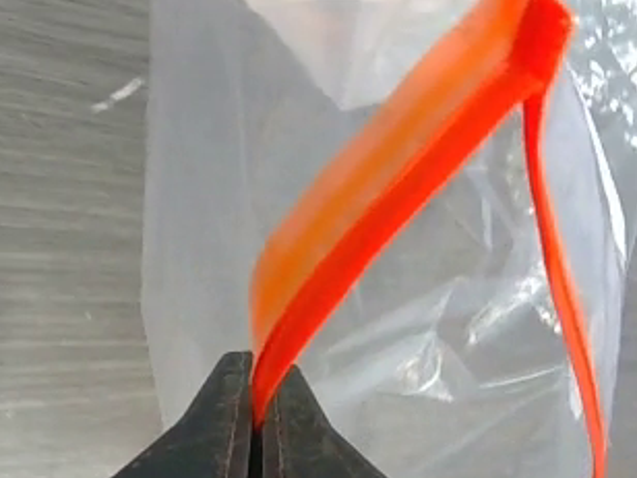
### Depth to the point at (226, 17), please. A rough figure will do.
Approximately 31 cm

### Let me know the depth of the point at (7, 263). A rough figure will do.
Approximately 27 cm

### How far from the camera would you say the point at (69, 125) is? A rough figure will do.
Approximately 28 cm

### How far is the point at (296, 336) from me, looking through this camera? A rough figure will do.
Approximately 12 cm

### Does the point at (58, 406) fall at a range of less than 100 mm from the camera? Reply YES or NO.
NO

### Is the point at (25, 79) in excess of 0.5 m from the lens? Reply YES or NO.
NO

